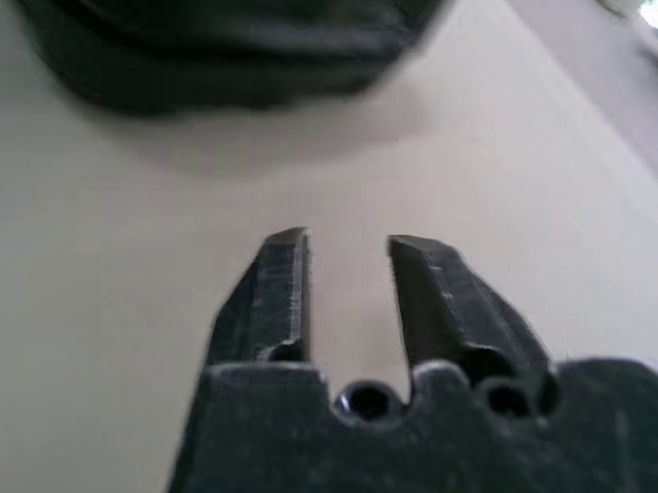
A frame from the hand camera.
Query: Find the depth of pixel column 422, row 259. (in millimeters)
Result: ~85 millimeters
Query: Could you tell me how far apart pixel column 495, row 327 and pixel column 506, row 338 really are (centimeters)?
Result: ~0.2 centimeters
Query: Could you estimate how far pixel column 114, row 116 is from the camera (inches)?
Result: ~5.0 inches
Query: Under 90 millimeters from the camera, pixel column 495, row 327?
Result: Yes
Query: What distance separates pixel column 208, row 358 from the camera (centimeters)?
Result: ~6.5 centimeters
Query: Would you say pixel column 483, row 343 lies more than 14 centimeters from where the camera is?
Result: No
